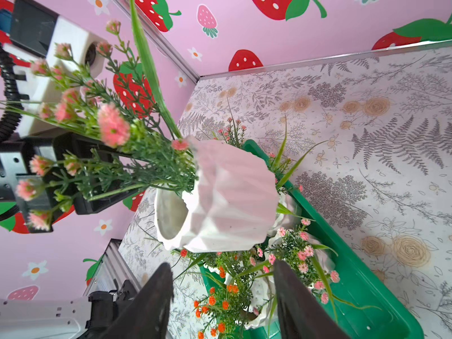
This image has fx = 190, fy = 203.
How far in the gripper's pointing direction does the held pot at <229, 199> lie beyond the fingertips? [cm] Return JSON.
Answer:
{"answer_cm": 4.4}
